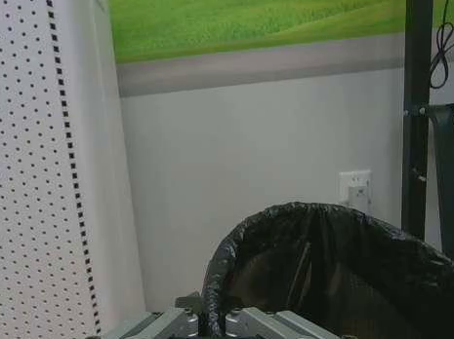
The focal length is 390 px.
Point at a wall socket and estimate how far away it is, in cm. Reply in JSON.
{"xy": [354, 183], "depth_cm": 104.2}
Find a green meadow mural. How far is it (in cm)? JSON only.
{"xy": [165, 16], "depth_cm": 97.8}
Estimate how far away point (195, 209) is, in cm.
108.8
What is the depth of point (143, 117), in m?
1.037
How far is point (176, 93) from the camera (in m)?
1.019
